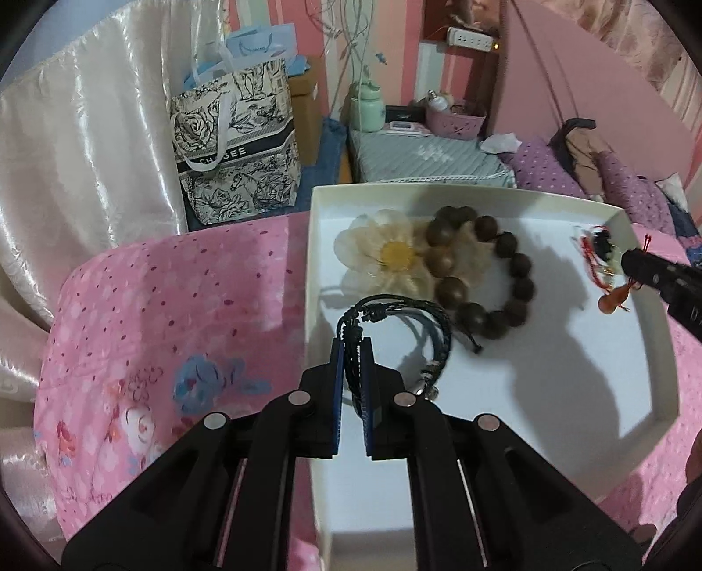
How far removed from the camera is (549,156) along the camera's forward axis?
66.0cm

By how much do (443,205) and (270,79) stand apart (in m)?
0.405

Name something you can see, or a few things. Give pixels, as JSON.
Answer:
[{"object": "white cardboard tray", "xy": [649, 316]}, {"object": "cream satin curtain", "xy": [74, 145]}]

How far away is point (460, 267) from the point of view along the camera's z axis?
0.152 metres

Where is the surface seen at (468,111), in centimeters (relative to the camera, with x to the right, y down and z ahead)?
(40.6, -57.8, 73.8)

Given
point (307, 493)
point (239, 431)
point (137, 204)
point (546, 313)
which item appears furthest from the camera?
point (137, 204)

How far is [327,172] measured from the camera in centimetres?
67.6

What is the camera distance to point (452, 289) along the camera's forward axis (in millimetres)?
146

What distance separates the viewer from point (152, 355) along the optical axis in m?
0.148

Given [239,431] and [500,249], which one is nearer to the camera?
[239,431]

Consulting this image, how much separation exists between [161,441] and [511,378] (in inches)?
8.77

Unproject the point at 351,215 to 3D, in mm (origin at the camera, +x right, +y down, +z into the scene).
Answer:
(0, -46, 189)

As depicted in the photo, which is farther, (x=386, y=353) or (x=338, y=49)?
(x=338, y=49)

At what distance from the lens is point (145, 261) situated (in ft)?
0.629

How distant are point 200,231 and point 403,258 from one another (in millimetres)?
174

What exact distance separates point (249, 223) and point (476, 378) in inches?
7.96

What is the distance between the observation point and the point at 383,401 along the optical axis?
0.077 metres

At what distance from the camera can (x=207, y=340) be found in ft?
0.480
